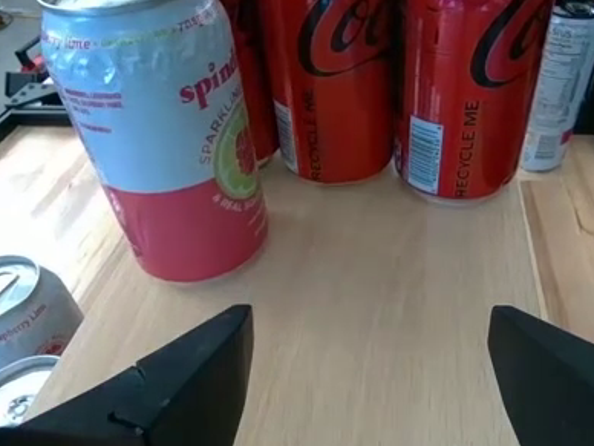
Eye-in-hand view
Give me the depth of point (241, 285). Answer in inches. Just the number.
9.0
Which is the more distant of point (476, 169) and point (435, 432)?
point (476, 169)
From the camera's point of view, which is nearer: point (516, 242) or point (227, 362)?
point (227, 362)
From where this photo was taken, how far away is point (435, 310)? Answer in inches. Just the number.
8.1
